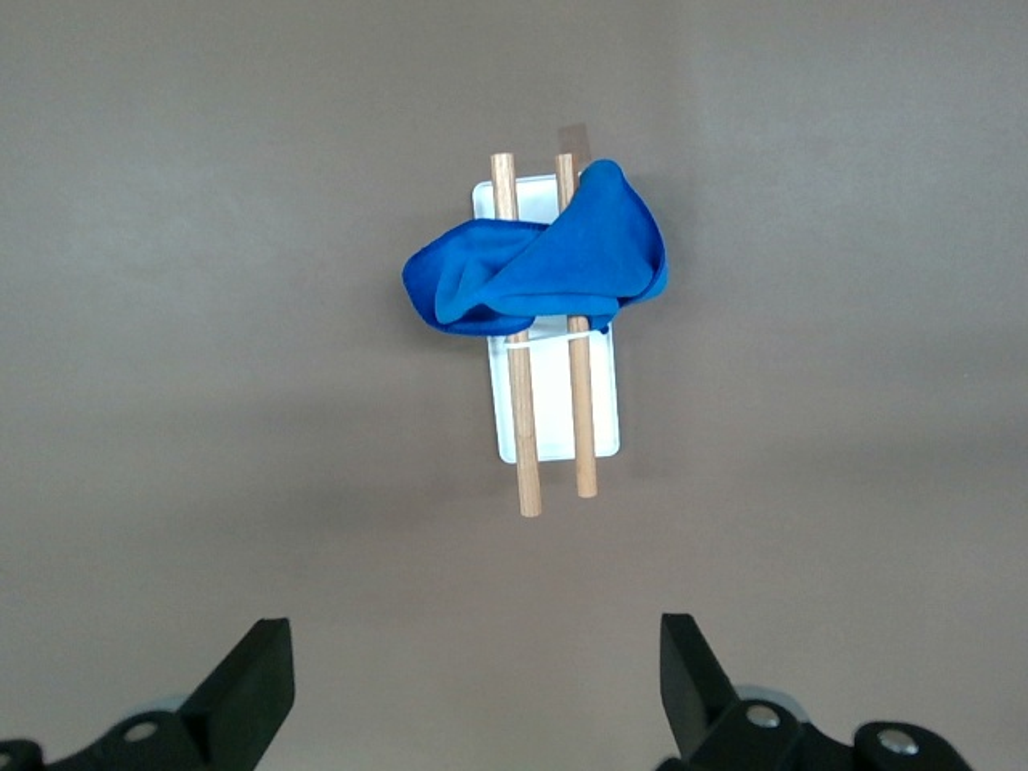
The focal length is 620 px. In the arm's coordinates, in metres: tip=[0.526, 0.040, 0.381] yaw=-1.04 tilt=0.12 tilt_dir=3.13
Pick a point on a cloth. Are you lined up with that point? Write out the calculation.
Cloth: pixel (487, 277)
Going straight down, the gripper lands at: (528, 411)
Offset right in the image ~ -0.021 m
Offset up in the image ~ 0.089 m
Image right, in the arm's axes = (cos(yaw), sin(yaw)) = (cos(-1.04), sin(-1.04)) = (0.506, -0.862)
Image up, in the arm's axes = (-sin(yaw), cos(yaw)) = (0.862, 0.506)
Move = offset right * image right + offset up * image up = -0.021 * (0.506, -0.862) + 0.089 * (0.862, 0.506) = (0.066, 0.063) m
Target = tip + move = (0.526, 0.040) + (0.066, 0.063) = (0.592, 0.103) m
Distance to move = sqrt(0.066**2 + 0.063**2) = 0.091 m
Lined up (within 0.02 m)? 0.091 >= 0.02, so no
